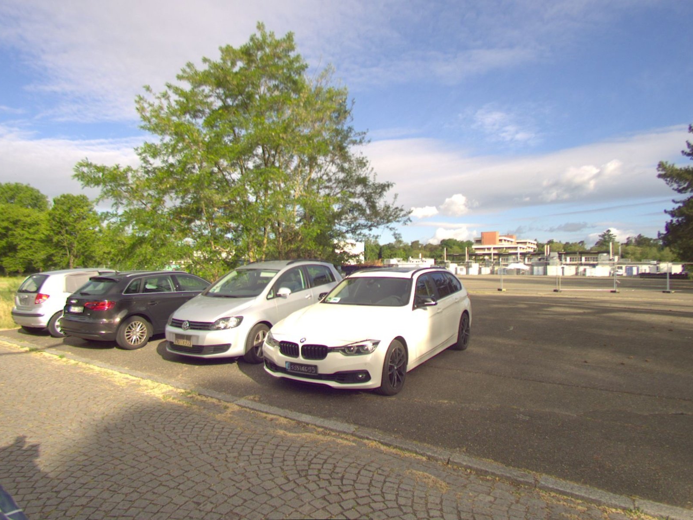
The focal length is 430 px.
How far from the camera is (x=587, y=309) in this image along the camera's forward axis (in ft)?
41.1

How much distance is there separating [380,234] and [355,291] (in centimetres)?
1014

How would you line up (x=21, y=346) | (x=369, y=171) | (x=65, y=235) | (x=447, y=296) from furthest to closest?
1. (x=65, y=235)
2. (x=369, y=171)
3. (x=21, y=346)
4. (x=447, y=296)

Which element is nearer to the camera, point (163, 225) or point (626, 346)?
point (626, 346)

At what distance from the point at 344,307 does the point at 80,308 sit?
515cm

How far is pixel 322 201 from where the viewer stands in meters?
15.8

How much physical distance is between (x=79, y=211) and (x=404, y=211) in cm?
5228

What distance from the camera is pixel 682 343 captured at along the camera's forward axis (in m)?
7.66

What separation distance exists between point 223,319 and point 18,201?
90.4 metres

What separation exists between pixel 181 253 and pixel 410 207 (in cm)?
1161

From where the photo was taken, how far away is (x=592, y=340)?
26.1 feet

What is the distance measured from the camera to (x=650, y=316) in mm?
10779

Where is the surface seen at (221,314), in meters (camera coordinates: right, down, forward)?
(-1.91, 0.81, 6.47)

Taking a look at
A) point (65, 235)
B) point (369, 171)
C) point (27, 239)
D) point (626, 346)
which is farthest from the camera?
point (27, 239)

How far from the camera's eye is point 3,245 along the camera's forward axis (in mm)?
61523

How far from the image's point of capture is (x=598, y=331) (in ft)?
28.9

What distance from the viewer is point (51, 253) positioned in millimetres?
54682

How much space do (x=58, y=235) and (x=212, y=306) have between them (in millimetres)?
58909

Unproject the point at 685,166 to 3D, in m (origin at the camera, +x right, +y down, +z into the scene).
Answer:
(28.96, -7.81, 38.77)

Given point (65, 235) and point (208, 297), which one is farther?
point (65, 235)

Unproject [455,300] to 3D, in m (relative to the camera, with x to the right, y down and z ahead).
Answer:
(1.76, 0.64, 7.12)

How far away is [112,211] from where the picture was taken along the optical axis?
12.7 m

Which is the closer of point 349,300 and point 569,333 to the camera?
point 349,300
